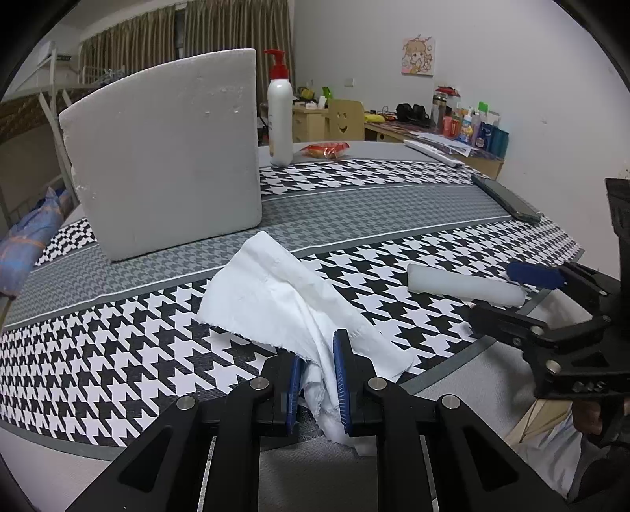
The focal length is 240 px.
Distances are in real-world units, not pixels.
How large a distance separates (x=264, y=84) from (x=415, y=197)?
12.262 feet

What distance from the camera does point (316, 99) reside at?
2380mm

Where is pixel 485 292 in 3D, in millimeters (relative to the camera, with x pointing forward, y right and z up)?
(150, 126, -14)

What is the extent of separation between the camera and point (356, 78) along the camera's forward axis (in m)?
1.627

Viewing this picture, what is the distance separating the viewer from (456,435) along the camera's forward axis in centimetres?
5.0

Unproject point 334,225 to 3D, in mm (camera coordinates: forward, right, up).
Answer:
(224, 17, 46)

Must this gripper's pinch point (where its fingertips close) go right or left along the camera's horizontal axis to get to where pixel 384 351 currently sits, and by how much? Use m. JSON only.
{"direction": "right", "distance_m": 0.036}

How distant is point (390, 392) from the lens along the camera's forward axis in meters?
0.073

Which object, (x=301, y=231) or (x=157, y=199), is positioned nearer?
(x=157, y=199)

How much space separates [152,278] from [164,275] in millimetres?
13

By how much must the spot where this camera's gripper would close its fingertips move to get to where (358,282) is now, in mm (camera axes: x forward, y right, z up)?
(38, 29, 29)

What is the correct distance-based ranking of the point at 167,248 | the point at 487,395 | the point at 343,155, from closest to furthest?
the point at 487,395, the point at 167,248, the point at 343,155

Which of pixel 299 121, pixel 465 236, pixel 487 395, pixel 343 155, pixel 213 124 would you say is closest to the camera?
pixel 487 395

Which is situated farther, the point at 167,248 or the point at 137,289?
the point at 167,248

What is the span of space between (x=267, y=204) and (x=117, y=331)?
19.4cm

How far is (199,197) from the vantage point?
17.5 centimetres

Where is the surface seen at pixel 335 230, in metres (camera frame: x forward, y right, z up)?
(0.217, 0.017, 0.039)

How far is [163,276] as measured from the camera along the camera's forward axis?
6.59 inches

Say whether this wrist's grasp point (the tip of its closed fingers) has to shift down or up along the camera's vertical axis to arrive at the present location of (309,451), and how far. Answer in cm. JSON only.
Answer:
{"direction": "down", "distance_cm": 4.4}

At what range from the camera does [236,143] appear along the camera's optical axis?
0.518 feet

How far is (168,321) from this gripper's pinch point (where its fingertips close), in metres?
0.098

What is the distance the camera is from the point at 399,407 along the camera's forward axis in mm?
65

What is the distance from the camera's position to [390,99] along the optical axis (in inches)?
55.08

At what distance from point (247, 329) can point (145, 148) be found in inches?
6.08

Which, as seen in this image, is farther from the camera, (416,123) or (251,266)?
(416,123)

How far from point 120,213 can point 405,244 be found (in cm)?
25.3

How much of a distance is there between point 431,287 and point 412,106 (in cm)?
166.9
